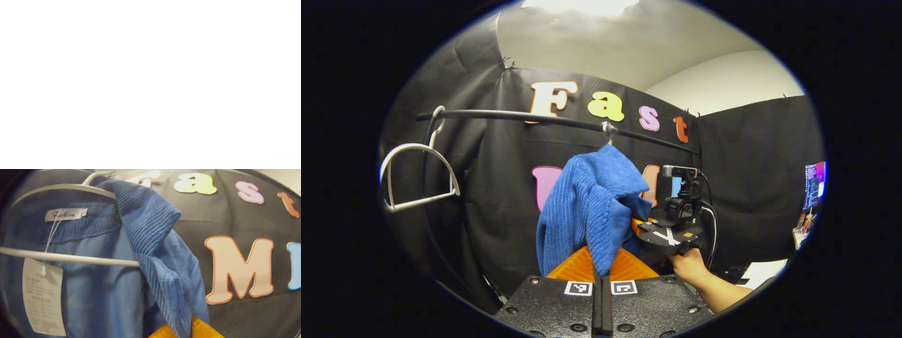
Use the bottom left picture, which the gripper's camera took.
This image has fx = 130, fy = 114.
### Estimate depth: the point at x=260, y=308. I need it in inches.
Roughly 12 inches

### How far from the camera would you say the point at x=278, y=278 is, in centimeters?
Roughly 32 centimeters

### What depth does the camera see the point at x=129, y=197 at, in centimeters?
Roughly 13 centimeters

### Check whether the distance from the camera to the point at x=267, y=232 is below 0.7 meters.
Yes

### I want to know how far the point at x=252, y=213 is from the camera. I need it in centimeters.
Roughly 44 centimeters

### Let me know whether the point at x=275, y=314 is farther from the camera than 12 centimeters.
Yes

